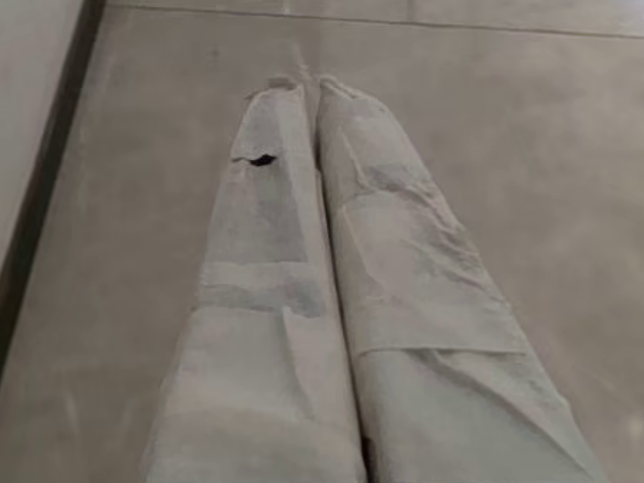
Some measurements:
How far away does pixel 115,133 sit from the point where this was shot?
Roughly 97.5 centimeters.
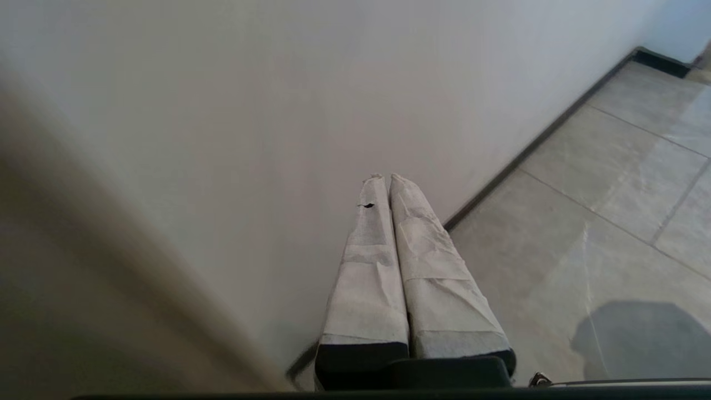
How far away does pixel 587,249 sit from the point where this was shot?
Roughly 85.1 centimeters.
